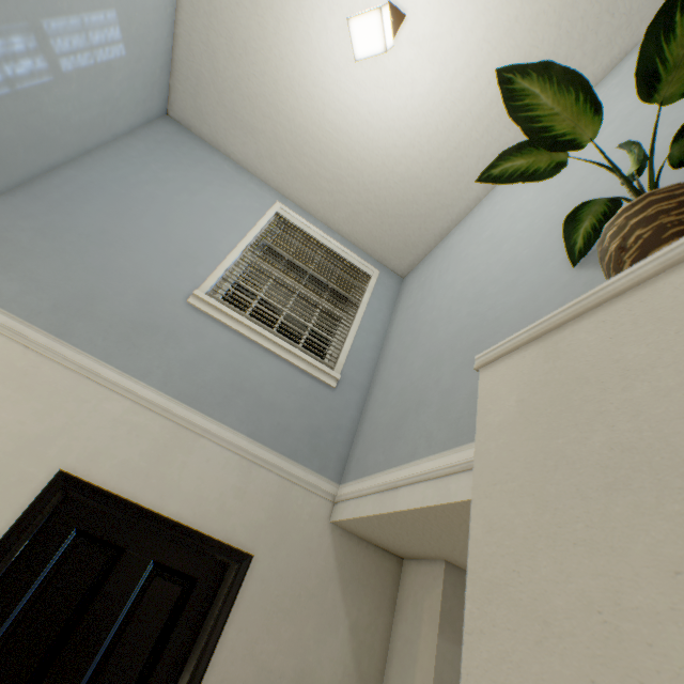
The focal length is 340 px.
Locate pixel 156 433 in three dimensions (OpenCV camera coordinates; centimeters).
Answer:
(-111, 55, 204)

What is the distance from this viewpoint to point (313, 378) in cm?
274

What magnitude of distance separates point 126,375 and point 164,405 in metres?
0.29

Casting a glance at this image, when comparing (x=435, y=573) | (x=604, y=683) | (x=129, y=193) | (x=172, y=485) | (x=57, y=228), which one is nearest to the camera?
(x=604, y=683)

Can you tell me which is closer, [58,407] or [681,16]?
[681,16]

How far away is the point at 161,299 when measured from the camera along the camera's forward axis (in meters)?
2.45

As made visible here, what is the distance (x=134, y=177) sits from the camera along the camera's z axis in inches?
112

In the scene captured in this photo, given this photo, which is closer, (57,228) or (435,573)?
(435,573)

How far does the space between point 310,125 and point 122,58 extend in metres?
1.45

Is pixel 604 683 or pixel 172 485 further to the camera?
pixel 172 485

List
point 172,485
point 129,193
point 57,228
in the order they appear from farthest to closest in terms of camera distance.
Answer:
point 129,193, point 57,228, point 172,485

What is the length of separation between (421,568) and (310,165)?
3454 millimetres

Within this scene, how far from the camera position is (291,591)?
1987 mm

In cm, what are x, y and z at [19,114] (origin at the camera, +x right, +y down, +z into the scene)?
(-196, -138, 208)

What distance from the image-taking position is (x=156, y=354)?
88.9 inches

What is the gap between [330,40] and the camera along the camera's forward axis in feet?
8.42

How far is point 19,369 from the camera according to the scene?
188 cm

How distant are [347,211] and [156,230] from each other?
71.0 inches

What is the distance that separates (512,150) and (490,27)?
159cm

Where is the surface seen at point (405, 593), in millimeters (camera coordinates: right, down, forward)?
(410, 1624, 2207)

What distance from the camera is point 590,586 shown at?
47 cm

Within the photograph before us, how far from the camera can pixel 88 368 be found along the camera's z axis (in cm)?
202

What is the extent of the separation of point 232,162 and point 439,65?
2.10 m
